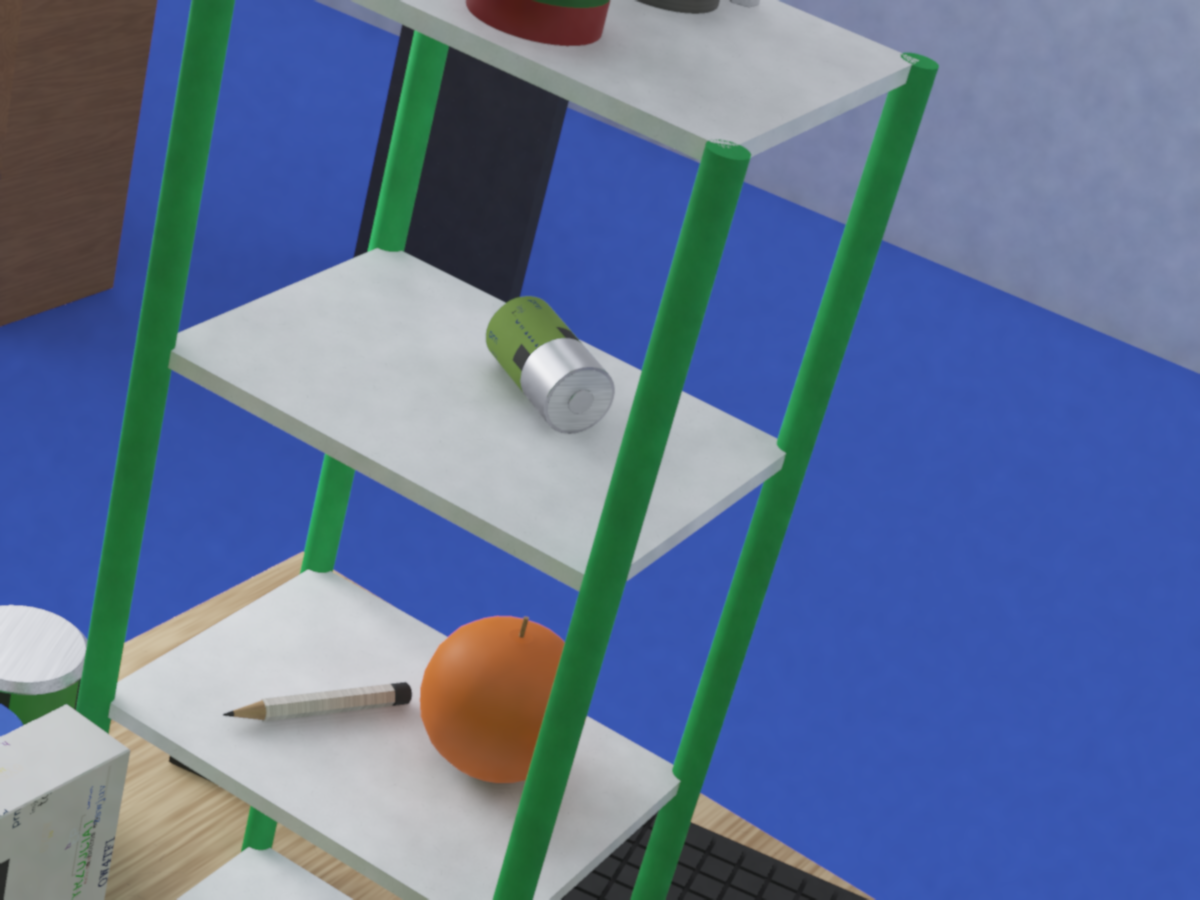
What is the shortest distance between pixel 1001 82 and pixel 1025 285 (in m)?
0.366

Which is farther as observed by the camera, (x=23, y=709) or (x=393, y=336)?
(x=23, y=709)

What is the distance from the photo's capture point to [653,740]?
280.4 centimetres

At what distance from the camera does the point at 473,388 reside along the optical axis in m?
1.014

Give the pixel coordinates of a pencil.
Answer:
(325, 702)

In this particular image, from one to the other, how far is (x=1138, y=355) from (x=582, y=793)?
319.7 cm

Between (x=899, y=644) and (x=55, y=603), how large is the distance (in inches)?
43.01

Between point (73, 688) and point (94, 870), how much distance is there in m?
0.171

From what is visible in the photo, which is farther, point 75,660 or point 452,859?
point 75,660

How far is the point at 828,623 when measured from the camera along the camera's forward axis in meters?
3.123

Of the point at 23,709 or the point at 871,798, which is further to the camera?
the point at 871,798

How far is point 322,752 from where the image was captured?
3.519 ft

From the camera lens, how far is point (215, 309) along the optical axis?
3.466m

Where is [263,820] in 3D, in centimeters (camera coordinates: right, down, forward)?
(-18.1, 19.9, 127.4)

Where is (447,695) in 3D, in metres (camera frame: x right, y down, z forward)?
(-0.068, 0.109, 1.050)

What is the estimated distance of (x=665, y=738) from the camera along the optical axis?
2813 millimetres

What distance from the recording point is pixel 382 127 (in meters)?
3.593

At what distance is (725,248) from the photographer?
4101 mm
